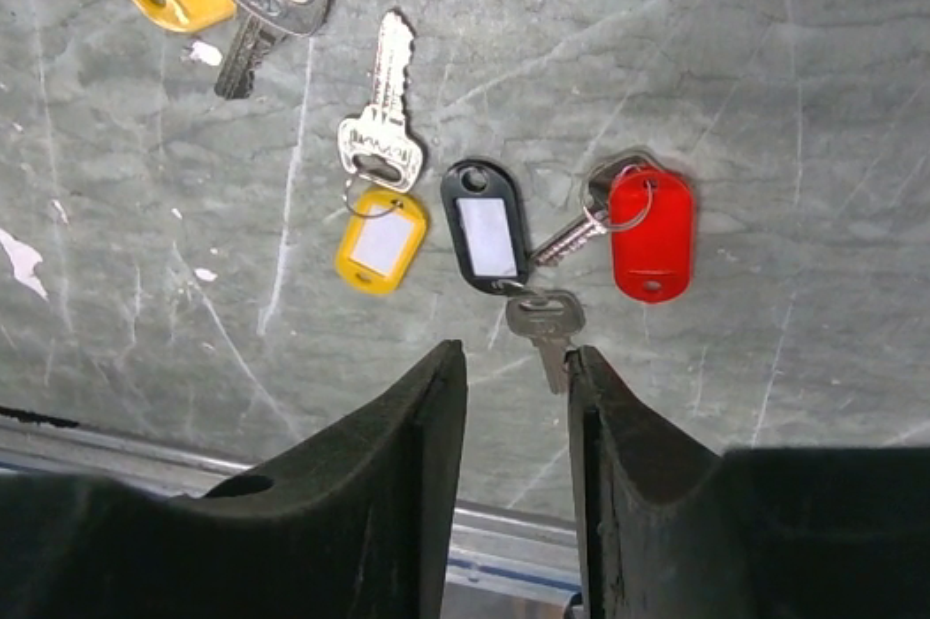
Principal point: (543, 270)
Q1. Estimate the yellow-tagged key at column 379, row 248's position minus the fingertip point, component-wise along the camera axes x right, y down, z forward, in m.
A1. (-0.049, -0.024, 0.069)

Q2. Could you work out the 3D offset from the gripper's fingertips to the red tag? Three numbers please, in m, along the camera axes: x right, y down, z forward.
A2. (0.033, -0.023, 0.046)

